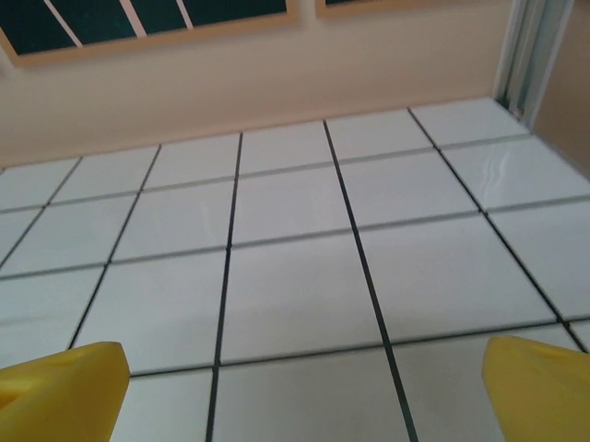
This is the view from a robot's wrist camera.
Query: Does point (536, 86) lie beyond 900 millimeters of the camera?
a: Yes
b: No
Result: b
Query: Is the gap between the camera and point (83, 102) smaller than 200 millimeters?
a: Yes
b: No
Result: b
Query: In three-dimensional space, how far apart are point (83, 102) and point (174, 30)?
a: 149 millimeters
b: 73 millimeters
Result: a
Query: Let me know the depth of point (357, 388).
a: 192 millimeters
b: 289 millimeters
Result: a
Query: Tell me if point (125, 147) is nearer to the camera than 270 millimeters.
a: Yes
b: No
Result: b
